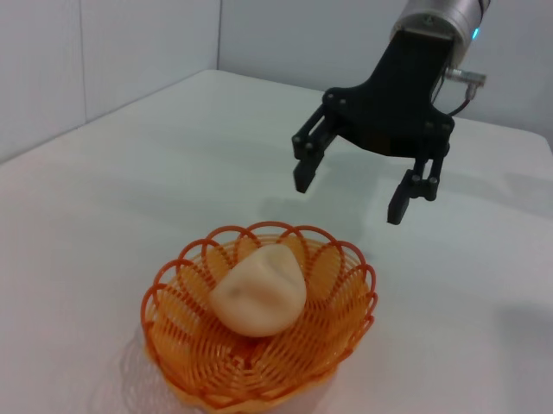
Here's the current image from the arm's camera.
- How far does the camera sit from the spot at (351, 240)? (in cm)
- The camera is 50 cm from the spot at (351, 240).
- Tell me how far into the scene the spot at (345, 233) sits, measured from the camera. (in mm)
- It's about 510 mm away.
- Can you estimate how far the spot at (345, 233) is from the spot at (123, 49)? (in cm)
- Close to 40 cm.
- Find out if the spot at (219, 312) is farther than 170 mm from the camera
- yes
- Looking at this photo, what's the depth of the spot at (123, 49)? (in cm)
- Roughly 69 cm.
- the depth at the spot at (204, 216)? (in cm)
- Around 51 cm.
